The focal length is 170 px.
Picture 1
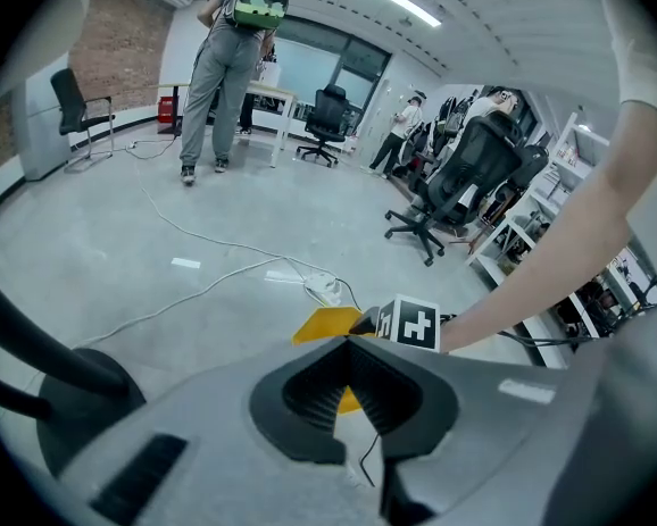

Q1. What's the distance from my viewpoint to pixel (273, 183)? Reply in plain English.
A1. 136 cm from the camera.

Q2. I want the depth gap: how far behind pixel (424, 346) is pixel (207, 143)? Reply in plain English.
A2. Estimated 147 cm.

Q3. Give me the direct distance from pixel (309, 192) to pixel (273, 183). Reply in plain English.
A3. roughly 33 cm

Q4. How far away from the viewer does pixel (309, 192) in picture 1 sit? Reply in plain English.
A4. The camera is 146 cm from pixel (309, 192) in picture 1.

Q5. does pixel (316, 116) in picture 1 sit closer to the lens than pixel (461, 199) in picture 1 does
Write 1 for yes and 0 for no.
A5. 0

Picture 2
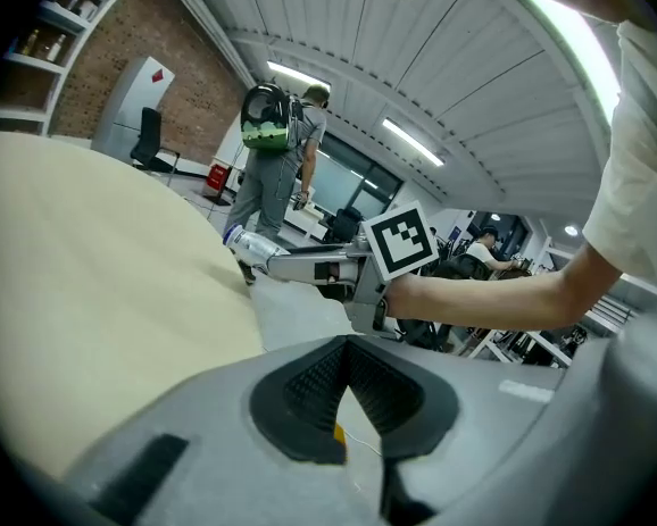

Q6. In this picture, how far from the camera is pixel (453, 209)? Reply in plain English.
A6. Its depth is about 407 cm.

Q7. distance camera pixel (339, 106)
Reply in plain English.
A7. About 286 cm from the camera.

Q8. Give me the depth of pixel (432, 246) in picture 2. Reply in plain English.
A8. Estimated at 15 cm.

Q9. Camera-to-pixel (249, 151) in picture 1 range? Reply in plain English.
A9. It's roughly 180 cm from the lens.

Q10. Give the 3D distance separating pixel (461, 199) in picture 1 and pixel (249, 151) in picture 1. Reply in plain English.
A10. Close to 228 cm.

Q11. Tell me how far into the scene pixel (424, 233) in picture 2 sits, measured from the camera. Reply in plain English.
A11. Somewhere near 15 cm.

